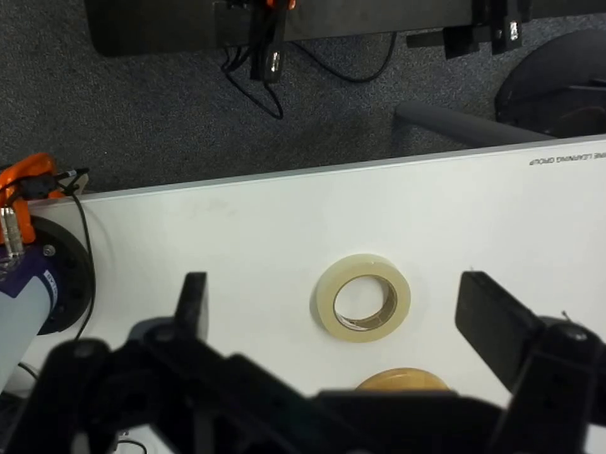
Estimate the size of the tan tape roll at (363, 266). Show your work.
True size ≈ 12.1 cm
Edge pixels: (327, 333), (394, 266)
Size in the image = √((394 - 327)² + (333 - 266)²) = 95 px
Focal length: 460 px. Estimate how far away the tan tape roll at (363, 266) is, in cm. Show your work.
Depth = focal length · true size / size in the image = 460 · 12.1 / 95 = 58.6 cm
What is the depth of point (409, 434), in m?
0.09
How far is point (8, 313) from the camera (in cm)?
45.7
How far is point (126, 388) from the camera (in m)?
0.11
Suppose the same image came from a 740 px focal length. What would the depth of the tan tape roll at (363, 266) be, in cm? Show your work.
Depth = focal length · true size / size in the image = 740 · 12.1 / 95 = 94.3 cm
